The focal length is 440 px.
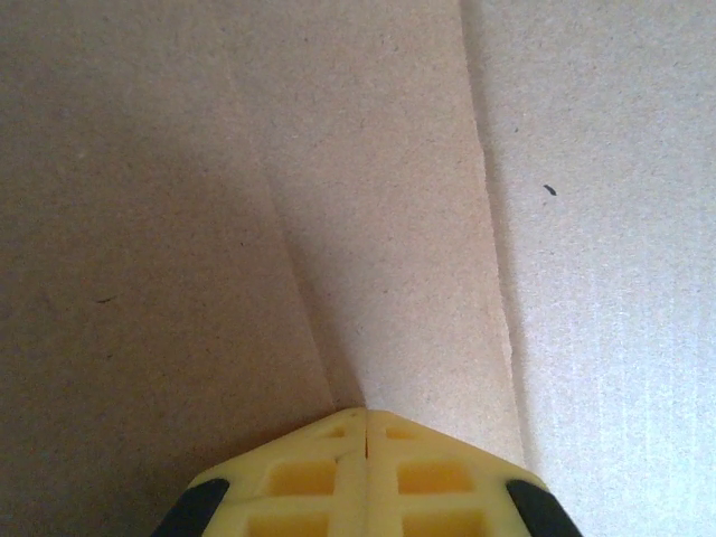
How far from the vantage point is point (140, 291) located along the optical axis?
6.9 cm

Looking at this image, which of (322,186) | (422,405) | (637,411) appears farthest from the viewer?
(637,411)

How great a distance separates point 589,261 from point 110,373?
0.11 metres

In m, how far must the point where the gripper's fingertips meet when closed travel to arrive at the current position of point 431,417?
0.02

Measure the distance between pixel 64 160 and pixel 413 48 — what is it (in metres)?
0.07

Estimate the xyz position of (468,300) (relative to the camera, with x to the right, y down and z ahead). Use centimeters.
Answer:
(2.7, 0.7, 10.5)

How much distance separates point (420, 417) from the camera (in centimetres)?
10.5

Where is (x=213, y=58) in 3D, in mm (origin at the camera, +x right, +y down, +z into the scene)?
(-22, -33, 69)

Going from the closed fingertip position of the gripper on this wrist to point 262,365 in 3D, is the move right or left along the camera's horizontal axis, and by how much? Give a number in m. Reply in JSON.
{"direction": "left", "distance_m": 0.019}

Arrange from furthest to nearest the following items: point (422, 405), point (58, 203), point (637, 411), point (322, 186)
point (637, 411), point (422, 405), point (322, 186), point (58, 203)

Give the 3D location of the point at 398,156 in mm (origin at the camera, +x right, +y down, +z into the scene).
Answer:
(9, -23, 90)

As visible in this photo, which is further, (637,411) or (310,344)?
(637,411)

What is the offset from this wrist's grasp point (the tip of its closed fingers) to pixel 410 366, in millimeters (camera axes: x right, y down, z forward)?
(11, -13, 7)

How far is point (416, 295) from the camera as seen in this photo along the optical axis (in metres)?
0.10

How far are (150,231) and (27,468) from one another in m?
0.04

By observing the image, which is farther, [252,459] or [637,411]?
[637,411]

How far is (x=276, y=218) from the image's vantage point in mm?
79

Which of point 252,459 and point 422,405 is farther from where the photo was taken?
point 422,405

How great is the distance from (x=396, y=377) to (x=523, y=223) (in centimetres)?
4.7

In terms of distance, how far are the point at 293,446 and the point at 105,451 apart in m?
0.03

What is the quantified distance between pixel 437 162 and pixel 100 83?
2.49 inches

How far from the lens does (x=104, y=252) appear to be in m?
0.07

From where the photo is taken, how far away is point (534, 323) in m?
0.11

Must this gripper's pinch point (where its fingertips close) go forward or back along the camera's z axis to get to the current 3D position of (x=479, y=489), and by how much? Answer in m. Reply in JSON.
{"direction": "back", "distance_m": 0.031}

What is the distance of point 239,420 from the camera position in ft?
0.27

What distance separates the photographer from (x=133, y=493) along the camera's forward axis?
0.244ft

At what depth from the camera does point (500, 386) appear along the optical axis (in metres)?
0.12
